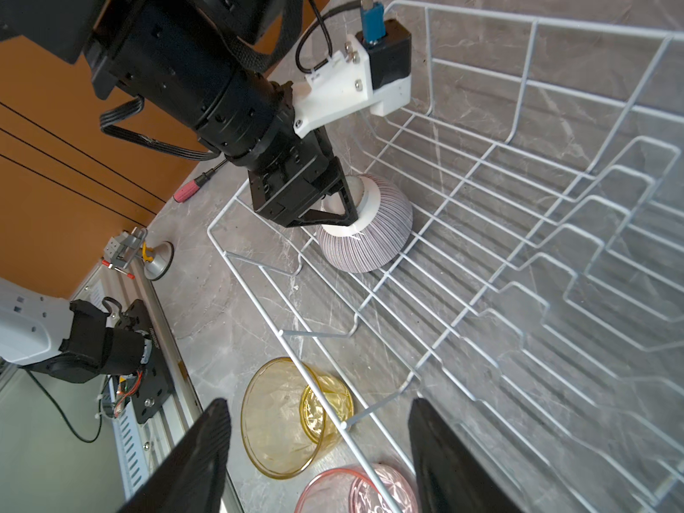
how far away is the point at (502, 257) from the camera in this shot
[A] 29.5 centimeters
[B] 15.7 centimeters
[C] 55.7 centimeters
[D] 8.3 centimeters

[A] 29.5 centimeters

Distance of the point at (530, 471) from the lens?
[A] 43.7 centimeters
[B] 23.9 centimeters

[B] 23.9 centimeters

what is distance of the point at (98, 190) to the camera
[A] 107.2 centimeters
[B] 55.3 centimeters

[B] 55.3 centimeters

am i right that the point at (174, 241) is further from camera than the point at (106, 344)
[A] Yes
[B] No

[A] Yes

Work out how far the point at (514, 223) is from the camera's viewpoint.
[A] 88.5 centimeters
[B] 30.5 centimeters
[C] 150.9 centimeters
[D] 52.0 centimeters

[B] 30.5 centimeters

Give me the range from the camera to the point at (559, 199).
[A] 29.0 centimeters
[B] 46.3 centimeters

[A] 29.0 centimeters

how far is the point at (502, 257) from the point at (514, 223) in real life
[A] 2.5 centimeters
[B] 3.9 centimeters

[B] 3.9 centimeters

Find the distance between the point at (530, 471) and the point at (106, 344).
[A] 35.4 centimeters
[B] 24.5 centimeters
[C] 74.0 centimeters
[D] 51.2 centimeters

[D] 51.2 centimeters

